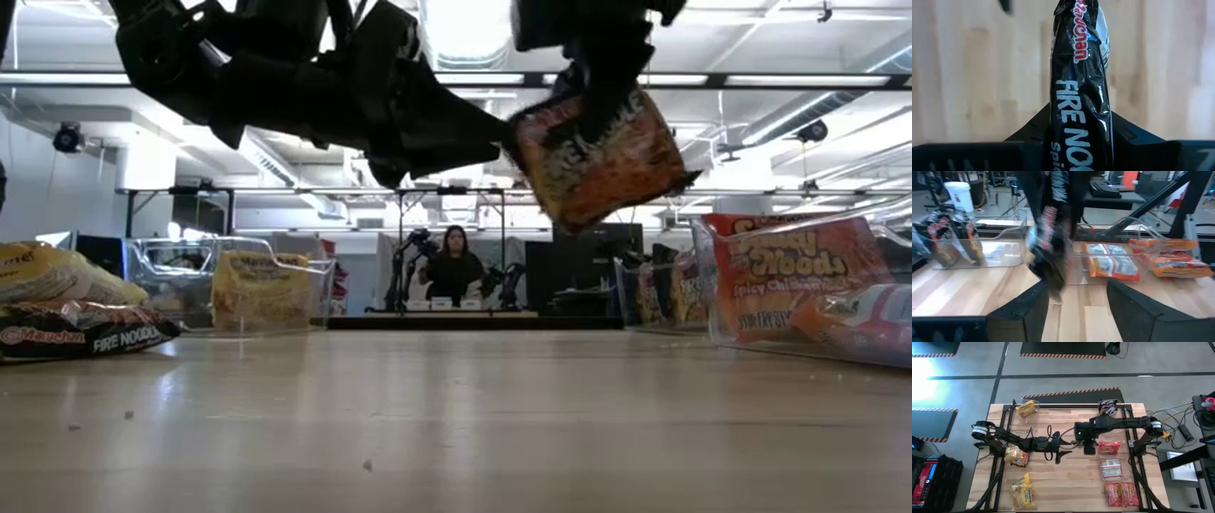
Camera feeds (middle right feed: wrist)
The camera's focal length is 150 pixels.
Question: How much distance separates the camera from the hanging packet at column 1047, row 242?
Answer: The distance from the camera to the hanging packet at column 1047, row 242 is 13.3 cm.

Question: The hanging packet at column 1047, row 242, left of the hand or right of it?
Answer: Aligning the TCP with the hanging packet at column 1047, row 242 requires a shift to the left.

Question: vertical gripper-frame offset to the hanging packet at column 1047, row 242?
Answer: Measured in the wrist cam image, the hanging packet at column 1047, row 242's vertical distance from the end effector's aim line is 2.2 cm up.

